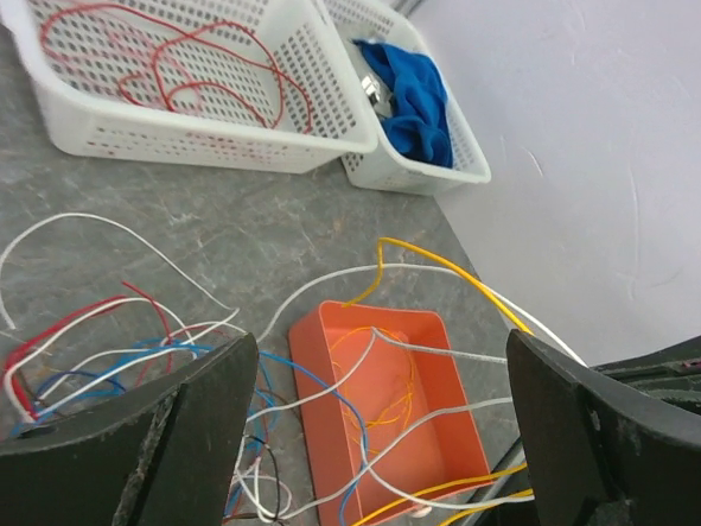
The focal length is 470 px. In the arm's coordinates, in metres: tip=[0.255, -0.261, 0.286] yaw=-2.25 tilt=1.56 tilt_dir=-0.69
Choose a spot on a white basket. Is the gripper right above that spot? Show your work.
White basket: pixel (90, 121)
Going straight down, the gripper lands at: (122, 506)
Error right in the picture ≈ -0.126 m
Error up in the picture ≈ 0.230 m
Picture right, in the arm's axes = (cos(yaw), sin(yaw)) = (cos(-2.25), sin(-2.25)) = (-0.628, -0.778)
Picture up, in the arm's axes = (-sin(yaw), cos(yaw)) = (0.778, -0.628)
Move = error right × picture right + error up × picture up = -0.126 × (-0.628, -0.778) + 0.230 × (0.778, -0.628) = (0.258, -0.046) m
Goal = tip + move = (0.255, -0.261) + (0.258, -0.046) = (0.513, -0.307) m
Distance to move = √(0.258² + (-0.046)²) = 0.262 m
Lined up (within 0.02 m)? 0.262 ≥ 0.02, so no
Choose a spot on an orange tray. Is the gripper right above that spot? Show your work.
Orange tray: pixel (441, 451)
Going straight down, the gripper lands at: (122, 506)
Error right in the picture ≈ 0.314 m
Error up in the picture ≈ 0.107 m
Picture right, in the arm's axes = (cos(yaw), sin(yaw)) = (cos(-2.25), sin(-2.25)) = (-0.628, -0.778)
Picture up, in the arm's axes = (-sin(yaw), cos(yaw)) = (0.778, -0.628)
Move = error right × picture right + error up × picture up = 0.314 × (-0.628, -0.778) + 0.107 × (0.778, -0.628) = (-0.114, -0.311) m
Goal = tip + move = (0.255, -0.261) + (-0.114, -0.311) = (0.141, -0.572) m
Distance to move = √((-0.114)² + (-0.311)²) = 0.331 m
Lined up (within 0.02 m)? 0.331 ≥ 0.02, so no
